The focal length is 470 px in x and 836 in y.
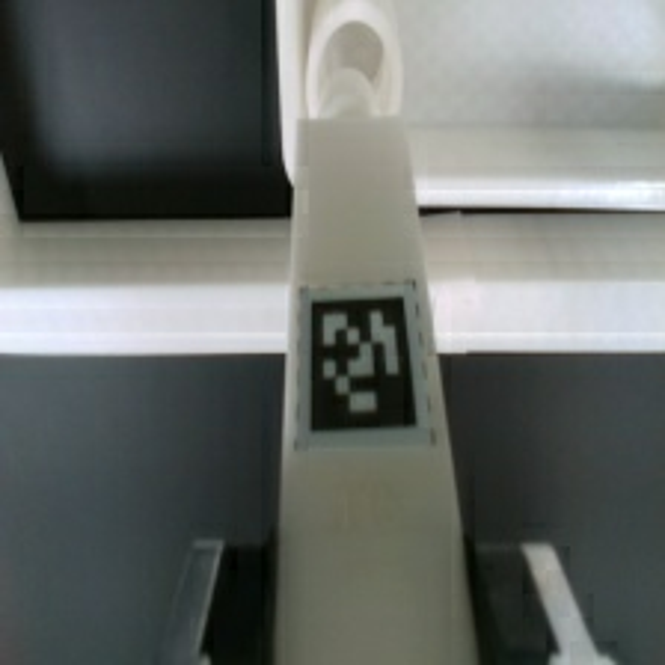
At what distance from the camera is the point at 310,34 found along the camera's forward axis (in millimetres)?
159

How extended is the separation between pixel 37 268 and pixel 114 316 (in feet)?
0.12

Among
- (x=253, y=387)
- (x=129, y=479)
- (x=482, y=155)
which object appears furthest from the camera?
(x=129, y=479)

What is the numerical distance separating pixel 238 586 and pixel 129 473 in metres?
0.23

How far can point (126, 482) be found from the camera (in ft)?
0.91

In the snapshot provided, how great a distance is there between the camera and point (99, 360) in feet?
0.81

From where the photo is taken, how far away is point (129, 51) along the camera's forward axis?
0.19 meters

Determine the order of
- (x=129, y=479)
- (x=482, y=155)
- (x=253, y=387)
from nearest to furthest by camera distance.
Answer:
1. (x=482, y=155)
2. (x=253, y=387)
3. (x=129, y=479)

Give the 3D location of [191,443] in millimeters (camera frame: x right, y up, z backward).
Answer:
(-82, -37, -265)

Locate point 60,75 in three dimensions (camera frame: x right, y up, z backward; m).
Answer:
(-0.113, 0.058, -0.192)

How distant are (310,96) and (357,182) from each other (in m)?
0.06

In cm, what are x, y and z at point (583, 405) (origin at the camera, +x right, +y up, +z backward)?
(13.0, -2.3, -24.8)

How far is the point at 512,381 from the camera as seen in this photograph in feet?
0.80

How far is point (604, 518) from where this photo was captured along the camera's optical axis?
278mm

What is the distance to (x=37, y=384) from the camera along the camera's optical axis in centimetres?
25.2

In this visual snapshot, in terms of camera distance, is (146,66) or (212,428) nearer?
(146,66)

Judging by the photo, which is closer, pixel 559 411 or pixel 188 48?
pixel 188 48

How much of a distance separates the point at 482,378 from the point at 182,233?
15.3 centimetres

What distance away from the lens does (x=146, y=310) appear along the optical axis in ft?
0.64

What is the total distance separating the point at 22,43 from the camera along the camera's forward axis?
18.8 cm

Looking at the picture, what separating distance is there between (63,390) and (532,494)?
10.37 inches

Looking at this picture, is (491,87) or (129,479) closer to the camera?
(491,87)

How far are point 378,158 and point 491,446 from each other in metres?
0.18
